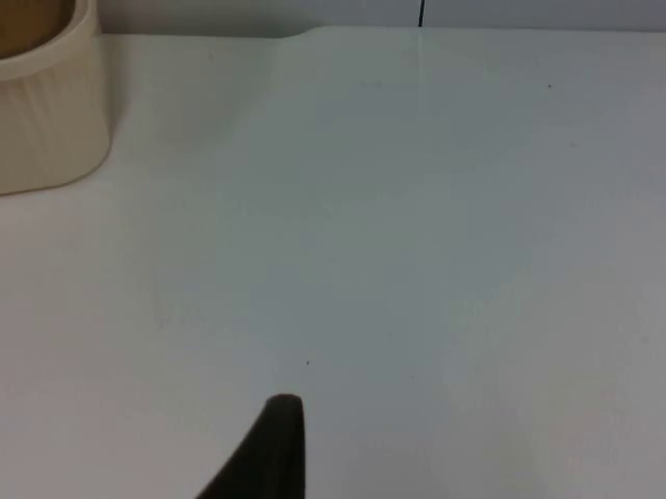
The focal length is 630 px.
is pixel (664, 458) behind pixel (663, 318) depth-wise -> Nope.
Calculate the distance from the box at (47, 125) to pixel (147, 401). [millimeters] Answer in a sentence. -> I'd say 239 mm.
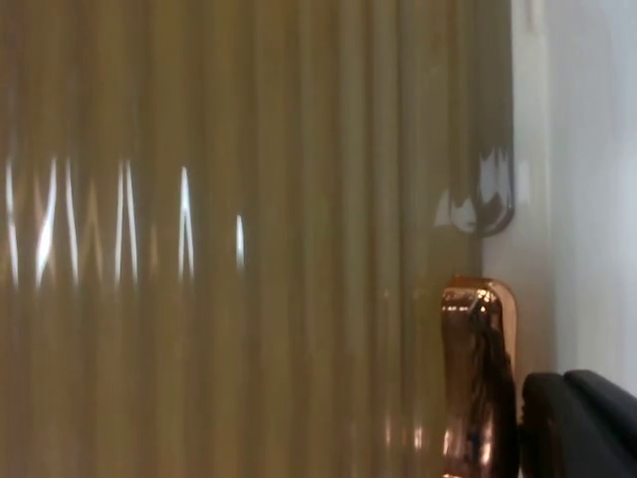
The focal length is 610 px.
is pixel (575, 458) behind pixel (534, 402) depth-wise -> Nope.
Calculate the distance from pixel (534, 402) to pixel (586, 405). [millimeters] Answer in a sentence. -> I'd say 10 mm.
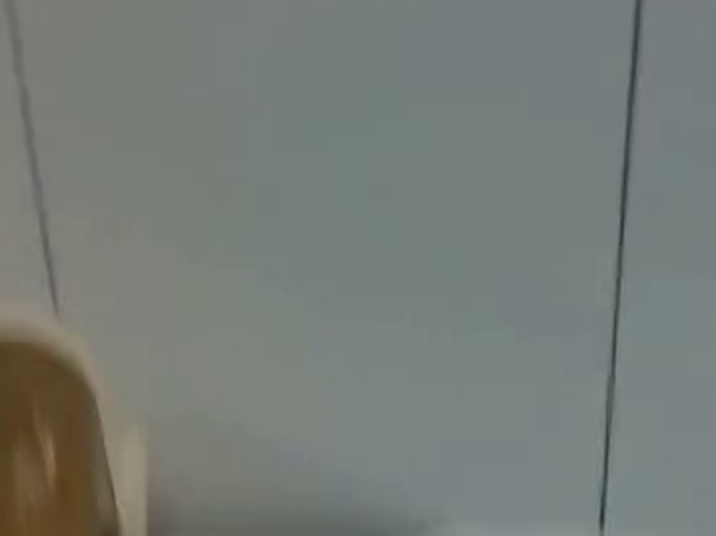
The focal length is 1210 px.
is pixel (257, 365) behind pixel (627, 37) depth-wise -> Yep.
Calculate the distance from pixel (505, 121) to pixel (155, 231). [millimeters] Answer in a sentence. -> I'd say 247 mm.
